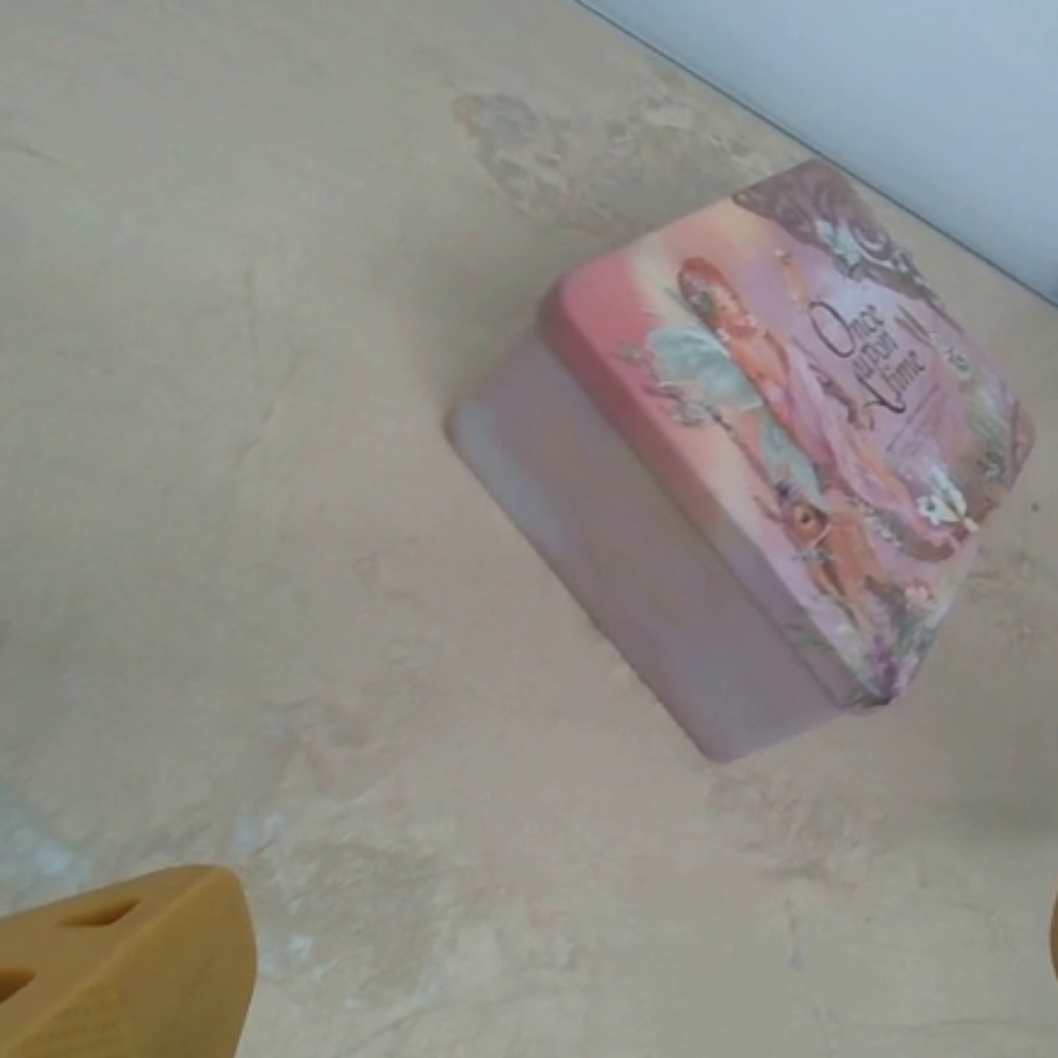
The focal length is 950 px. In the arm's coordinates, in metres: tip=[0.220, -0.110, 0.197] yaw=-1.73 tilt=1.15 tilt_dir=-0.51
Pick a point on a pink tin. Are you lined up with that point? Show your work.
Pink tin: at (745, 428)
Spot straight below the gripper: (161, 1042)
Gap right in the picture ≈ 0.118 m
Gap up in the picture ≈ 0.188 m
Picture right, in the arm's axes = (cos(yaw), sin(yaw)) = (cos(-1.73), sin(-1.73)) = (-0.159, -0.987)
Picture up, in the arm's axes = (-sin(yaw), cos(yaw)) = (0.987, -0.159)
Move = gap right · picture right + gap up · picture up = 0.118 · (-0.159, -0.987) + 0.188 · (0.987, -0.159) = (0.167, -0.146) m
New position = tip + move = (0.220, -0.110) + (0.167, -0.146) = (0.387, -0.256) m
Distance to move = √(0.167² + (-0.146)²) = 0.222 m
Lined up (within 0.02 m)? 0.222 ≥ 0.02, so no
